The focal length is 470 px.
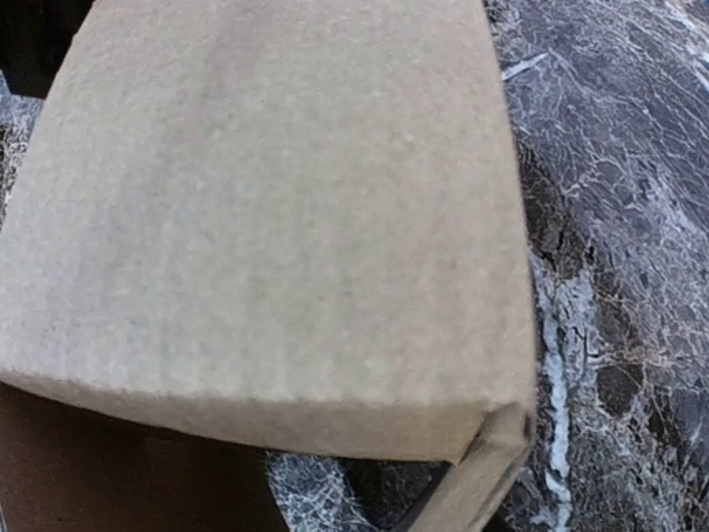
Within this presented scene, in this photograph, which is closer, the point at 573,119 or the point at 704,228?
the point at 704,228

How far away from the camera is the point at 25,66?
9.6 cm

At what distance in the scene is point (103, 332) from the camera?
0.137ft

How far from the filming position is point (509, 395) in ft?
0.113

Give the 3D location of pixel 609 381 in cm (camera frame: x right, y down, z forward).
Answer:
(8.0, 3.6, 13.0)

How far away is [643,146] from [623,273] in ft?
0.160

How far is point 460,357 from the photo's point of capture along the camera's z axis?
0.120ft

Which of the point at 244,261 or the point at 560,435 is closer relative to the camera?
the point at 244,261

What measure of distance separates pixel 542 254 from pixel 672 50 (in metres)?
0.110

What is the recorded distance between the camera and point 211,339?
40 millimetres

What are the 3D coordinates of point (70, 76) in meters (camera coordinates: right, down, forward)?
(-0.042, -0.029, 0.057)

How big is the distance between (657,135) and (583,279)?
0.210ft

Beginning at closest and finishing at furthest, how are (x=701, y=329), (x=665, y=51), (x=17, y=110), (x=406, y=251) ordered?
(x=406, y=251), (x=701, y=329), (x=665, y=51), (x=17, y=110)

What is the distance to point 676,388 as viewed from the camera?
124mm

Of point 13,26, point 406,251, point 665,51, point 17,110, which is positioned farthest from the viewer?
point 17,110

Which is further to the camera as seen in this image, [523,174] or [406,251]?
[523,174]

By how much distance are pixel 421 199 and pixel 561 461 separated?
12.3 cm

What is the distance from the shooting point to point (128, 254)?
0.044 metres

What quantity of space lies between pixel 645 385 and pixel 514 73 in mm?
121

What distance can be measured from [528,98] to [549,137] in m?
0.018

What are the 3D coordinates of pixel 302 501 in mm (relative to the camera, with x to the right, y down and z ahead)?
(-16, 79, 144)

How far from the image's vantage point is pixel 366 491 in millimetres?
140

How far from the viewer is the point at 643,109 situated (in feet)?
0.485
